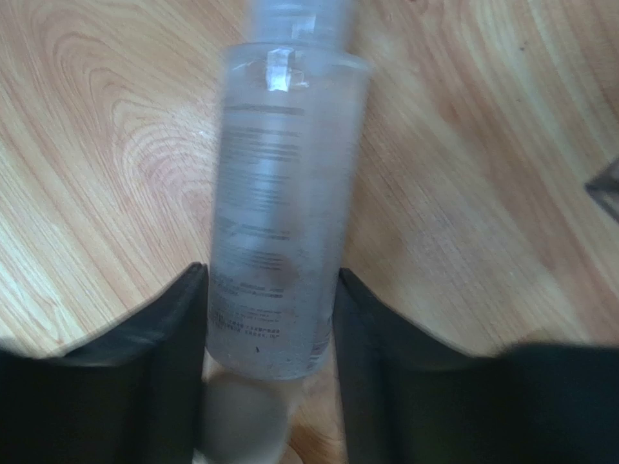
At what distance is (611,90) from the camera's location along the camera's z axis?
0.136m

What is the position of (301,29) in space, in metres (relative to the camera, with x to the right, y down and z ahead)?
(-0.003, -0.064, 0.130)

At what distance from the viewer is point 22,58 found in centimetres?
14.5

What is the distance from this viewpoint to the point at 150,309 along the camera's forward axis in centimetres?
10.0

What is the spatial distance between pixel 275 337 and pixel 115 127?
9.7 centimetres

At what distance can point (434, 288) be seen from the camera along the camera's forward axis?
15.3cm

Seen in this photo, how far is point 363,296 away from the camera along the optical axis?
11.6 cm

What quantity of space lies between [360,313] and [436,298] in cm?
6.2

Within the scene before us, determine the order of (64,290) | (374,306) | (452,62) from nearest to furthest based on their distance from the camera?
(374,306), (452,62), (64,290)

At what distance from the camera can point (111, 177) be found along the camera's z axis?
6.01 inches

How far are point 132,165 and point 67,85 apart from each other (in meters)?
0.038

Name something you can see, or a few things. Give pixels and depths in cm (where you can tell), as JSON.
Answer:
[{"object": "beige sponge", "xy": [245, 415], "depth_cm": 12.0}, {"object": "clear cylindrical bottle", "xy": [284, 193]}]

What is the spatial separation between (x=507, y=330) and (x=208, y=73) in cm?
14.0

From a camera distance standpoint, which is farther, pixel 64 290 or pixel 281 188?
pixel 64 290

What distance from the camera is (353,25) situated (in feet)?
0.447

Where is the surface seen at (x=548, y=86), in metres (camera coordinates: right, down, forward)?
(0.075, -0.046, 0.137)

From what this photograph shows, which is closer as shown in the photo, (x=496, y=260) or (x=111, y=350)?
(x=111, y=350)

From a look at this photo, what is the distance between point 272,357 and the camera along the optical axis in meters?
0.122
